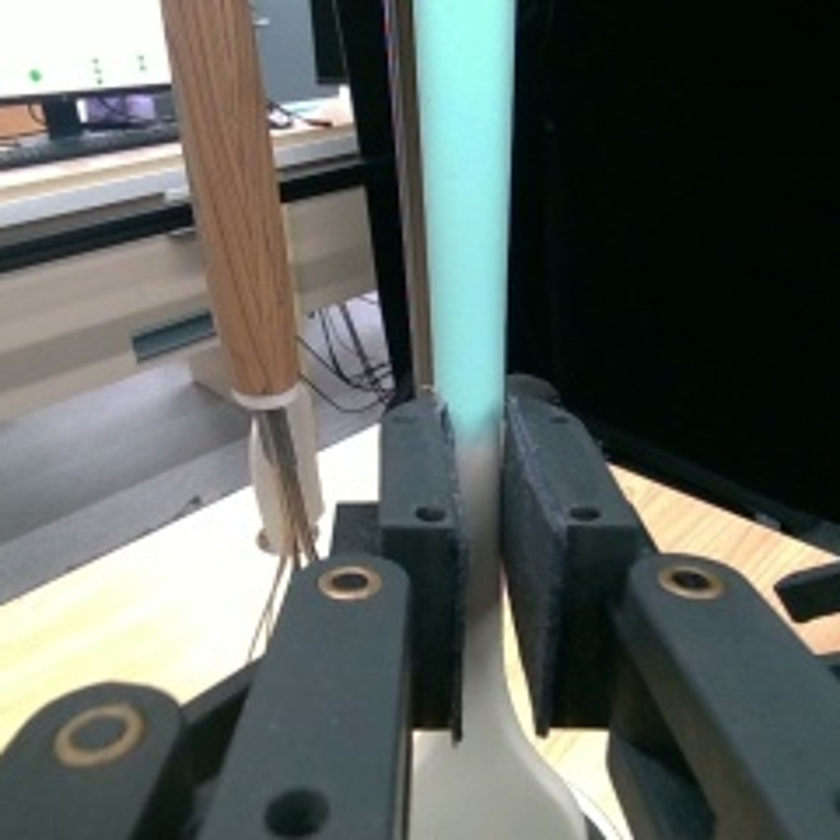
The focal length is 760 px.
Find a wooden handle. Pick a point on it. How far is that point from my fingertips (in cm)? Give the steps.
Where the fingertips would meet: pixel (461, 470), depth ~ 11.4 cm
Wooden handle: pixel (211, 40), depth ~ 13.7 cm
Forward = object depth - fingertip depth = 13.7 - 11.4 = 2.3 cm
Right of the fingertips ~ -4.3 cm
Down from the fingertips ~ -7.7 cm
Distance = sqrt(forward**2 + right**2 + down**2) = sqrt(2.3**2 + (-4.3)**2 + (-7.7)**2) = 9.1 cm
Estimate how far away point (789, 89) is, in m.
1.055
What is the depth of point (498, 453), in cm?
11.0
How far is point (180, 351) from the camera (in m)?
1.612
